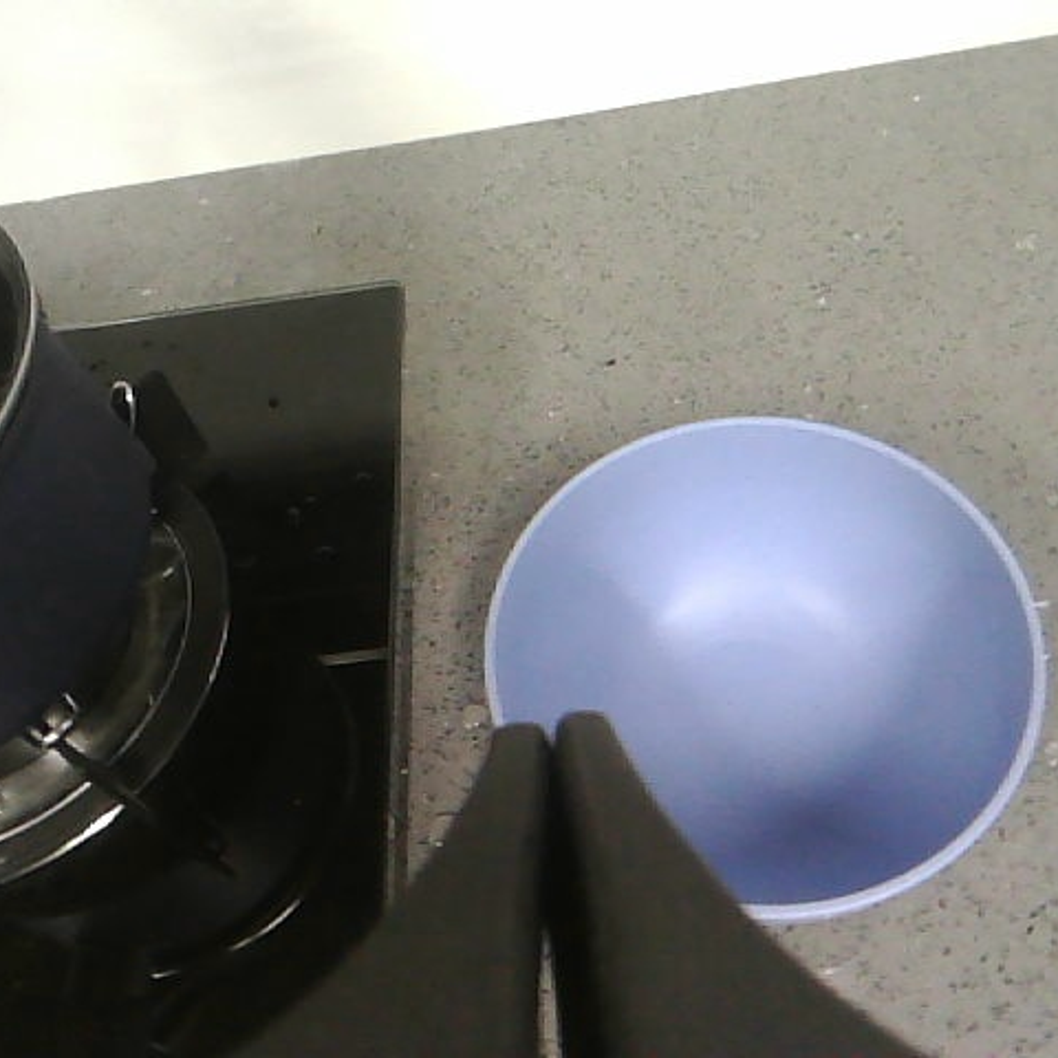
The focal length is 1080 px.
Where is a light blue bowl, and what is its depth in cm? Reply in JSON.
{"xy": [799, 622], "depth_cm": 36.7}
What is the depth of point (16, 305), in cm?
29.0
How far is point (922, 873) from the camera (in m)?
0.256
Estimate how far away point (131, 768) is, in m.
0.367
